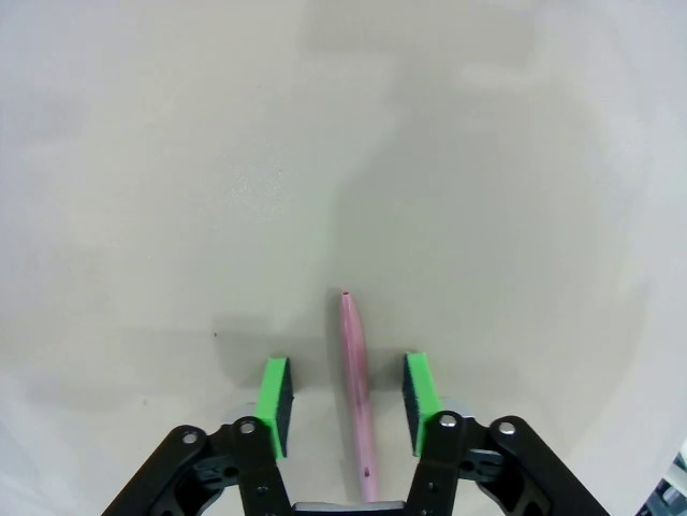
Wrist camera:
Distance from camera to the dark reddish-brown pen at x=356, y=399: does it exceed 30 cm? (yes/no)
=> No
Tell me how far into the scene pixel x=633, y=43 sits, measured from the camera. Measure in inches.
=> Approximately 4.1 in
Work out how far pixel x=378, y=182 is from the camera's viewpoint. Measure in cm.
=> Approximately 12.9 cm
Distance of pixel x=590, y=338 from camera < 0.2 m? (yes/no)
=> Yes
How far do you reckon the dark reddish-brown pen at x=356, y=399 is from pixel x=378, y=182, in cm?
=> Approximately 9.1 cm
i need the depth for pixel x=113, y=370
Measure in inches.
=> Approximately 6.3 in
